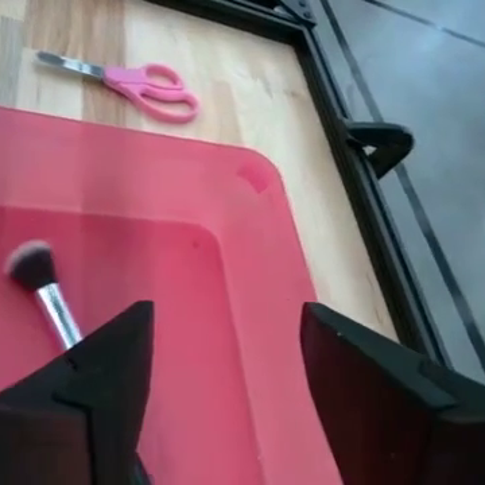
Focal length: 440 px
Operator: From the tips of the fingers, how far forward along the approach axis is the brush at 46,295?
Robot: 10.5 centimeters
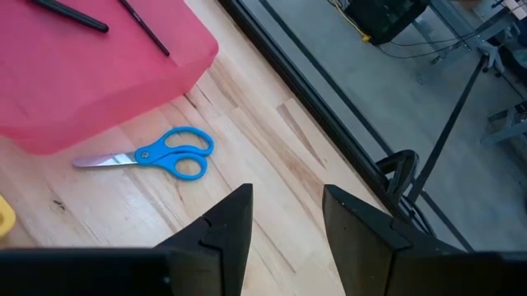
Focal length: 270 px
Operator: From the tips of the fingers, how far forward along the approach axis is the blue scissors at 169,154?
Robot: 14.9 centimeters
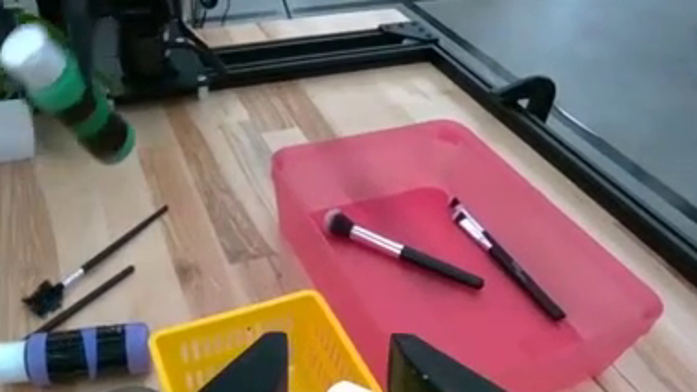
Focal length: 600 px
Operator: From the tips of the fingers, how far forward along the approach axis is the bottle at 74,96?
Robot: 26.2 centimeters
